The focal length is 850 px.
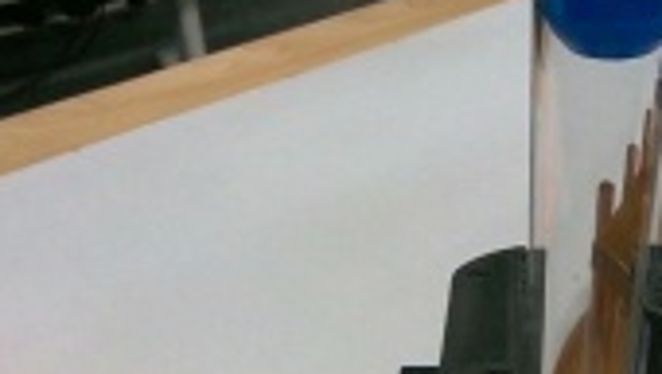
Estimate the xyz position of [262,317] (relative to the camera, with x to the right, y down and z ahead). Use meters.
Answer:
(-0.024, 0.049, 0.320)

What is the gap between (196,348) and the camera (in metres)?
0.310

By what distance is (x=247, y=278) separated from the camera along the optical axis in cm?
34.1

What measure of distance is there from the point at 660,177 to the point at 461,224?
0.297 meters

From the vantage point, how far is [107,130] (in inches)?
19.66

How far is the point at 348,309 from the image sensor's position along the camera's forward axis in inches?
12.62

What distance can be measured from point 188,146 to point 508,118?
0.524 feet

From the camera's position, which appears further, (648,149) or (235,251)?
(235,251)

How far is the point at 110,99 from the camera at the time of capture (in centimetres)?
53.2

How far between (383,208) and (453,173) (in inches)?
1.72

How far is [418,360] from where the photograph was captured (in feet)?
0.962

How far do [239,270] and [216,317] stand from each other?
0.095ft

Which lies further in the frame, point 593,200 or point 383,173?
point 383,173

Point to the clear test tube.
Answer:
[597,309]

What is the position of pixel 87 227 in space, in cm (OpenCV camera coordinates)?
(-9.9, 1.9, 38.2)

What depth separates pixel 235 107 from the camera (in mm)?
470

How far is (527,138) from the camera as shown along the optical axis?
1.379 ft

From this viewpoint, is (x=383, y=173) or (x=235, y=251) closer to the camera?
(x=235, y=251)
